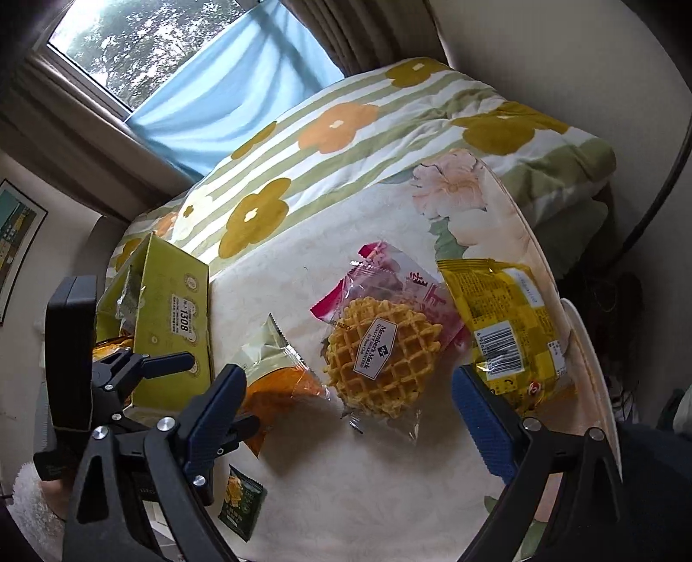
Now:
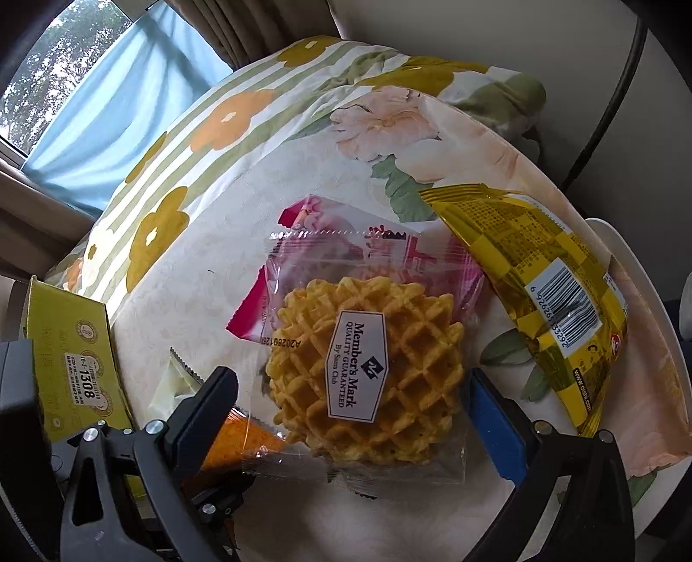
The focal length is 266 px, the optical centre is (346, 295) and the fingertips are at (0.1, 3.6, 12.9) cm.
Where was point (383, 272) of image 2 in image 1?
[411, 301]
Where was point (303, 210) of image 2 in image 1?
[374, 250]
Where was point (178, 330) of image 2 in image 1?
[270, 301]
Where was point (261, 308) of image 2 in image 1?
[335, 304]
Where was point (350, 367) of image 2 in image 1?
[372, 347]
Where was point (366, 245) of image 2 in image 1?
[405, 283]
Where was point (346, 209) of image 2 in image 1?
[401, 255]
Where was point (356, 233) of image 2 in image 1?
[401, 274]
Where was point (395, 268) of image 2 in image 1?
[418, 301]
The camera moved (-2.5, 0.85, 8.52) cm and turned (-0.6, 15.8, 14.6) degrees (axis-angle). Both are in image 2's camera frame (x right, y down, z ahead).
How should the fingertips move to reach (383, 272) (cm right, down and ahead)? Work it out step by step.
In image 1: (411, 301)
Lens distortion: small
Without the rotation = (411, 301) rotated by (0.6, -15.8, -14.6) degrees = (336, 291)
Disparity in x = 336 - 383 = -47 px
Pixels from centre = 336 - 346 = -10 px
Depth = (focal length * move right - pixels from centre * move ahead) / disparity = (266 * (-2.5) - (-10) * 8.52) / (-47) = (-665 - (-85.2)) / (-47) = -579.8 / (-47) = 12.3 cm
Right of the camera = (x - centre x) * depth / focal length = (383 - 346) * 12.3 / 266 = 1.7 cm
Down from the camera = (y - centre y) * depth / focal length = (272 - 295) * 12.3 / 266 = -1.1 cm
Offset = (right, down, depth) - fingertips = (1.7, -1.1, 12.3) - (0.1, 3.6, 12.9) = (1.6, -4.7, -0.6) cm
Between the fingers? no
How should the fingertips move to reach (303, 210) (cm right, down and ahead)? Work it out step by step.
In image 1: (374, 250)
Lens distortion: too large to triangulate
Estimated depth ~ 14.0 cm
Right of the camera ~ -2.4 cm
Down from the camera ~ -4.7 cm
Offset = (right, down, depth) - fingertips = (-2.4, -4.7, 14.0) - (0.1, 3.6, 12.9) = (-2.5, -8.3, 1.1) cm
Between the fingers? no
